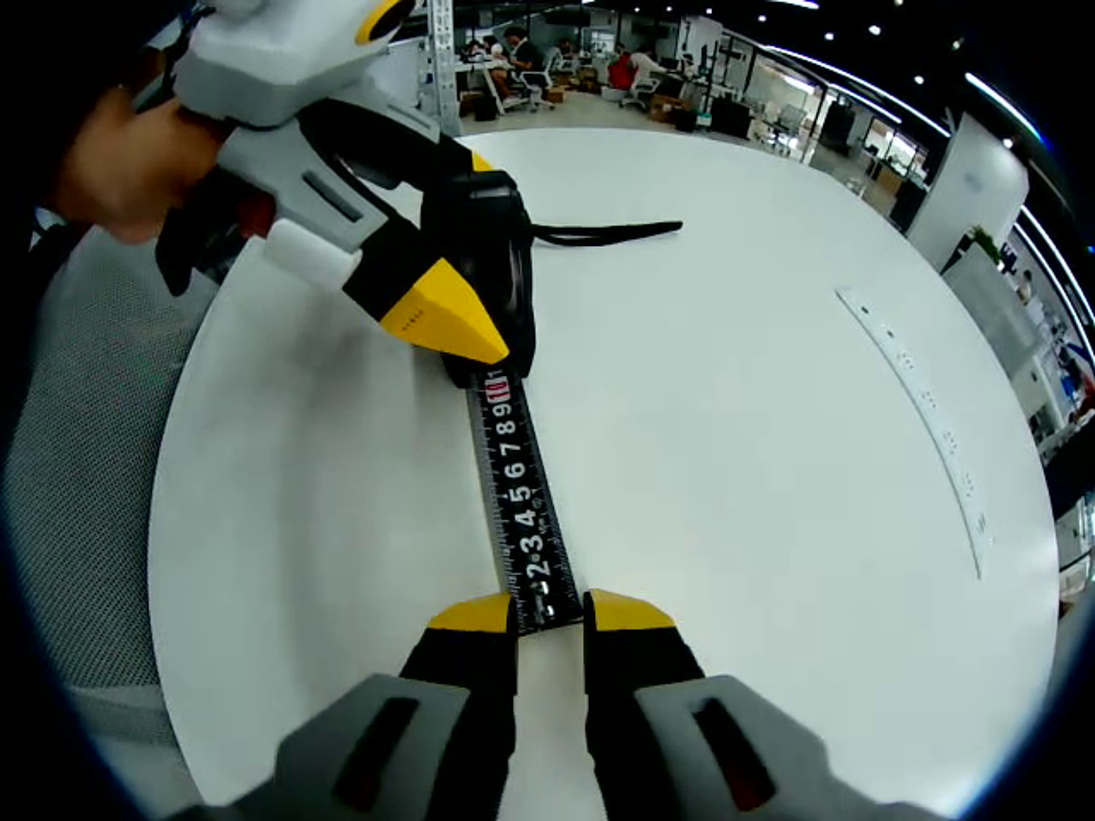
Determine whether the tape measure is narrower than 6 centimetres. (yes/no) yes
